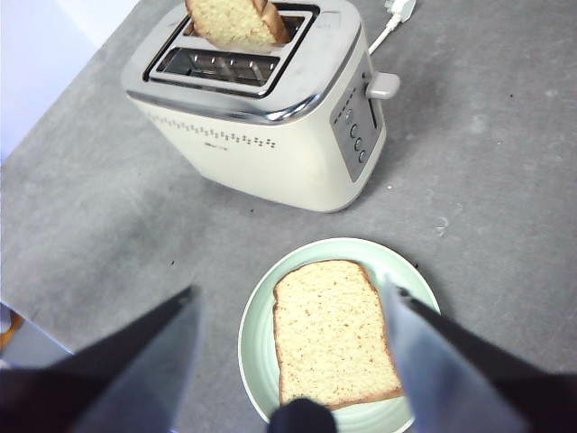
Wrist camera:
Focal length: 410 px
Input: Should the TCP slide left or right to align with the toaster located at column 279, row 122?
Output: Hmm, left.
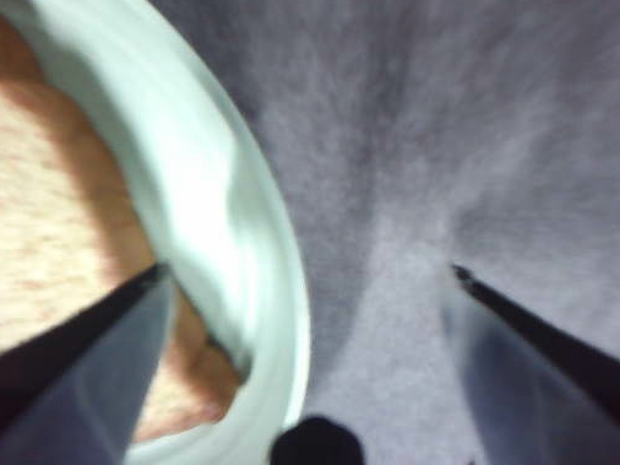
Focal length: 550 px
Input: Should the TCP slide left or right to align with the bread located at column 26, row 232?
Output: Hmm, left.
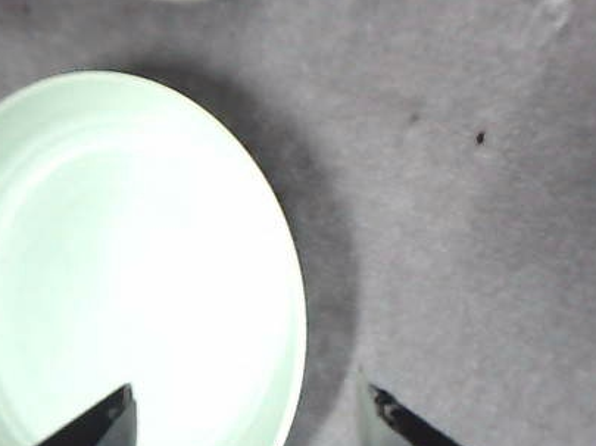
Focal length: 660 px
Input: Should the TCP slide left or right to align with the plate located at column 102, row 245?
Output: Hmm, left.
